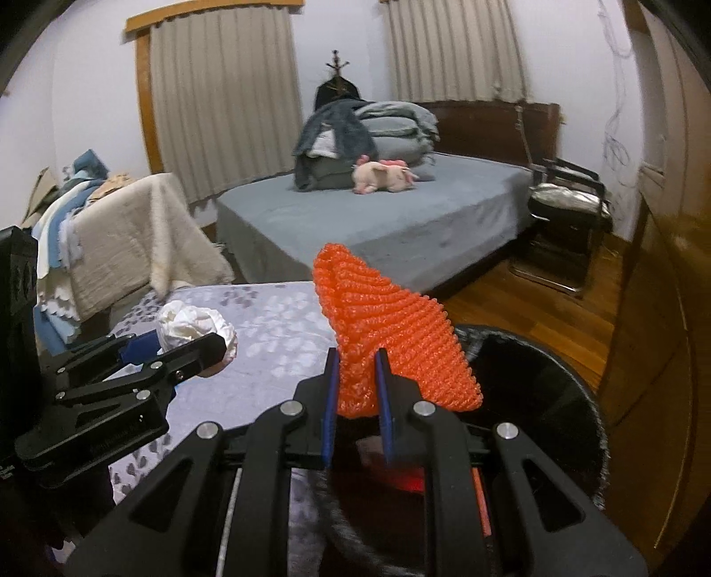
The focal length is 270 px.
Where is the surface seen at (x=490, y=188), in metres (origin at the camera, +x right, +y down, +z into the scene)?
(0.692, -0.531, 1.225)

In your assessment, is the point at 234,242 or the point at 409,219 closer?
the point at 409,219

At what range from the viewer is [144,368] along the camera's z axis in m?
0.097

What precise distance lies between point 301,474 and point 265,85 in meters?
2.962

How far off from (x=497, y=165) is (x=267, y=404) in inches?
82.76

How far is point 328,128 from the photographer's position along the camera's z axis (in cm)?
130.8

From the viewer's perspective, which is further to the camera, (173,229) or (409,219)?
(409,219)

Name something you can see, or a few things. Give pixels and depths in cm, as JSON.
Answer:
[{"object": "black bin", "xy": [573, 399], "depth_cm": 23.6}]

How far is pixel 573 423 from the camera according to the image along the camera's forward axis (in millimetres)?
221

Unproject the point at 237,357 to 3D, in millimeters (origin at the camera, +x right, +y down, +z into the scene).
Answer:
(-183, 103, 383)

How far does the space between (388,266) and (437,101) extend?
2.228 metres

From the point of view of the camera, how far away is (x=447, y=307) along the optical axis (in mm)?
1200

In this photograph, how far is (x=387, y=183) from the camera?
121.9cm

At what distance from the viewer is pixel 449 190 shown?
117.9 centimetres

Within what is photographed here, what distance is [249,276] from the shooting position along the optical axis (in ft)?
5.055

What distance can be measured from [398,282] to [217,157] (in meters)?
2.237

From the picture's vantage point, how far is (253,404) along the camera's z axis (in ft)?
1.009

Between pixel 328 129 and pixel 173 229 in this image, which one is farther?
pixel 328 129
